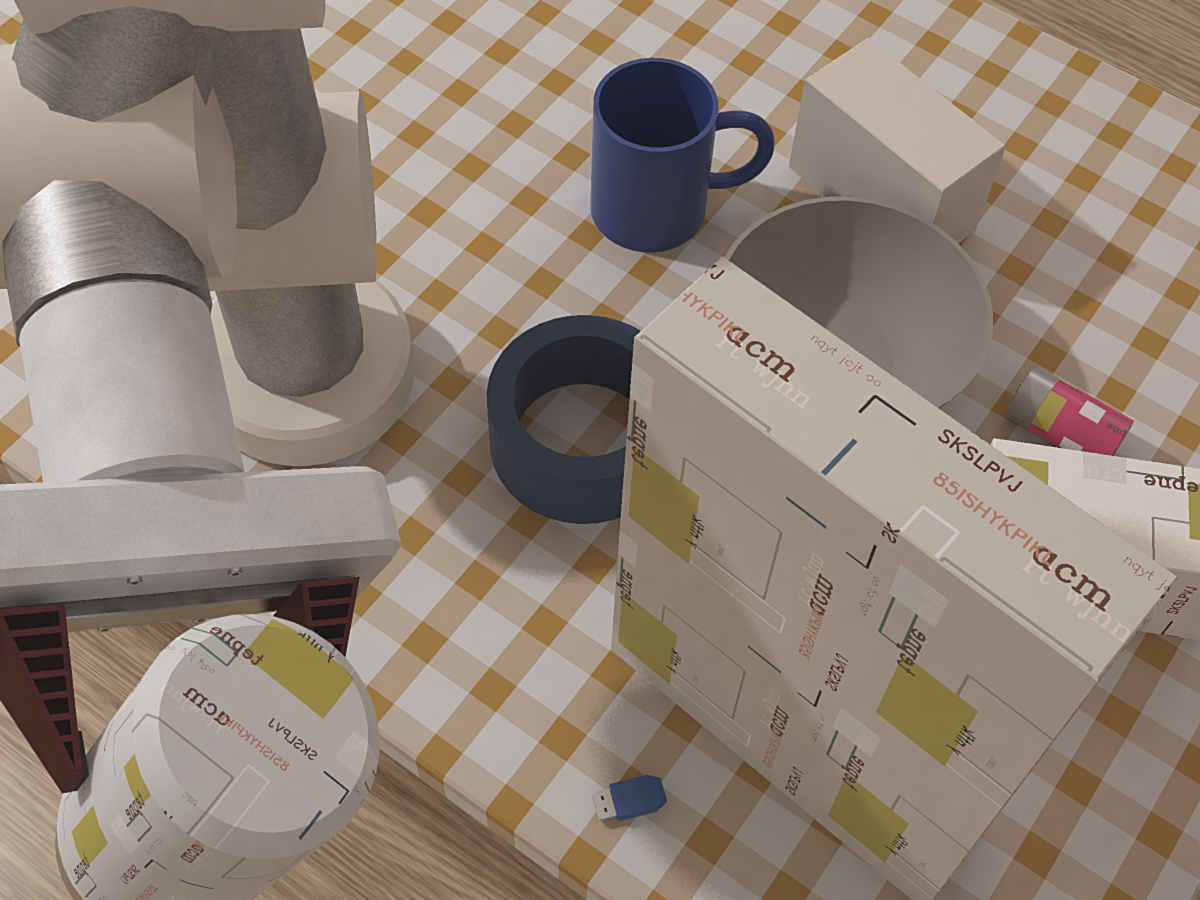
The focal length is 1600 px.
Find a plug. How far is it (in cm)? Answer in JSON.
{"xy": [630, 798], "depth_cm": 77.8}
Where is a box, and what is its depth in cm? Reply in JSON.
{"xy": [854, 579], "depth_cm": 58.8}
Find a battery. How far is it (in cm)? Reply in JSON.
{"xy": [1067, 415], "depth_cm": 86.9}
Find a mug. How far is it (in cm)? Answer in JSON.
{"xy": [665, 179], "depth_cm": 90.1}
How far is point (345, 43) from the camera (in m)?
1.038
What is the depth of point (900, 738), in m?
0.651
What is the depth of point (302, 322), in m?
0.804
